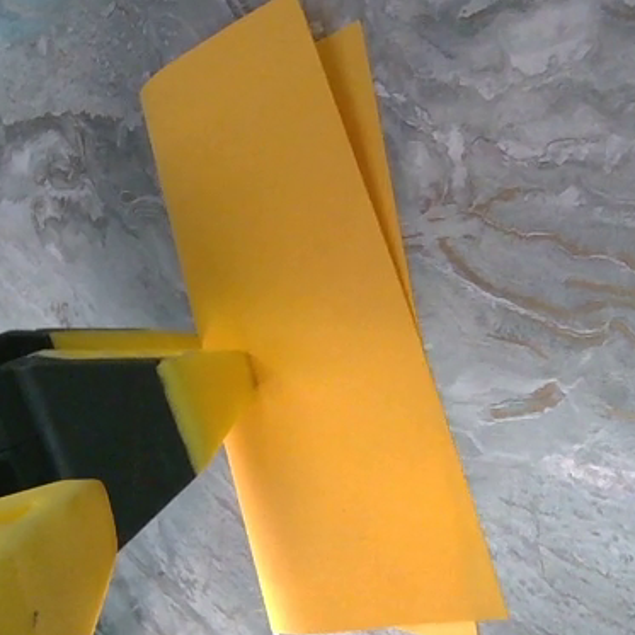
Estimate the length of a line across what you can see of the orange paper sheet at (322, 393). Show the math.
True size ≈ 21.2 cm
Endpoints: (216, 38), (391, 625)
Size in the image = √((391 − 216)² + (625 − 38)²) = 613 px
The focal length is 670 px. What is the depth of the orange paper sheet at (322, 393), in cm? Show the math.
Depth = focal length × true size ÷ size in the image = 670 × 21.2 ÷ 613 = 23.2 cm
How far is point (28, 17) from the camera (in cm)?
36.5
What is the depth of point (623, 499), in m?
0.161
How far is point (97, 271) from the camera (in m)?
0.351
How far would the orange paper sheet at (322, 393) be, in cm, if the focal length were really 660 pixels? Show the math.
Depth = focal length × true size ÷ size in the image = 660 × 21.2 ÷ 613 = 22.8 cm
